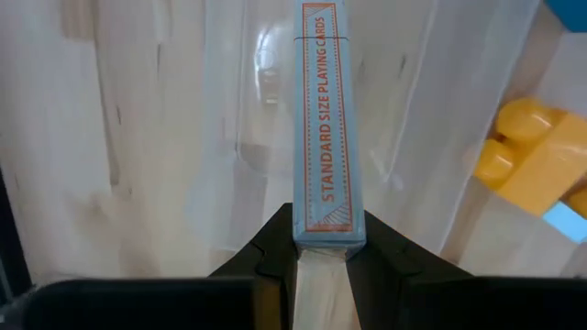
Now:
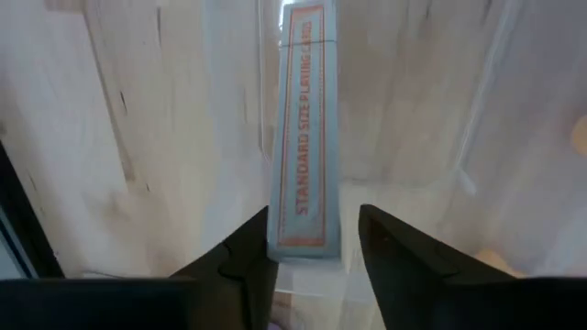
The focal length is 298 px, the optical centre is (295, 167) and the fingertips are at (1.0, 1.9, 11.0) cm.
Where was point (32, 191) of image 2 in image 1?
[14, 189]
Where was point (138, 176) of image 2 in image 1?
[123, 180]
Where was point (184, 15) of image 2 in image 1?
[180, 52]
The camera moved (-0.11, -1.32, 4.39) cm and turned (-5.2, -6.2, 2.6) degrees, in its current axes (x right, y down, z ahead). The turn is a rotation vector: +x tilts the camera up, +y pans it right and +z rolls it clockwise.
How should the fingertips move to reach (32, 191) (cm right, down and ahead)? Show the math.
In image 1: (14, 189)
Lens distortion: small
With the camera's turn undone = (14, 189) rotated by (5.2, 6.2, -2.6) degrees = (71, 172)
Shift in x = 71 − 32 = 39 px
Pixels from centre = 71 − 295 = -224 px
Depth = (focal length × move right − pixels from centre × move ahead) ÷ shift = (298 × (-0.11) − (-224) × 4.39) ÷ 39 = (-32.78 − (-983.36)) ÷ 39 = 950.58 ÷ 39 = 24.4 cm
Right of the camera ≈ -21.9 cm
Down from the camera ≈ 1.9 cm
Offset = (right, down, depth) − fingertips = (-21.9, 1.9, 24.4) − (1.0, 1.9, 11.0) = (-22.9, 0.0, 13.4) cm
Would the fingertips close on that exact spot? no
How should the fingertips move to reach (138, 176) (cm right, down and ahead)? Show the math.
In image 1: (123, 180)
Lens distortion: small
With the camera's turn undone = (123, 180) rotated by (5.2, 6.2, -2.6) degrees = (164, 160)
Shift in x = 164 − 138 = 26 px
Pixels from centre = 164 − 295 = -131 px
Depth = (focal length × move right − pixels from centre × move ahead) ÷ shift = (298 × (-0.11) − (-131) × 4.39) ÷ 26 = (-32.78 − (-575.09)) ÷ 26 = 542.31 ÷ 26 = 20.9 cm
Right of the camera = (x − centre x) × depth ÷ focal length = (138 − 295) × 20.9 ÷ 298 = -11.0 cm
Down from the camera = (y − centre y) × depth ÷ focal length = (176 − 167) × 20.9 ÷ 298 = 0.6 cm
Offset = (right, down, depth) − fingertips = (-11.0, 0.6, 20.9) − (1.0, 1.9, 11.0) = (-12.0, -1.3, 9.9) cm
Would the fingertips close on that exact spot? no
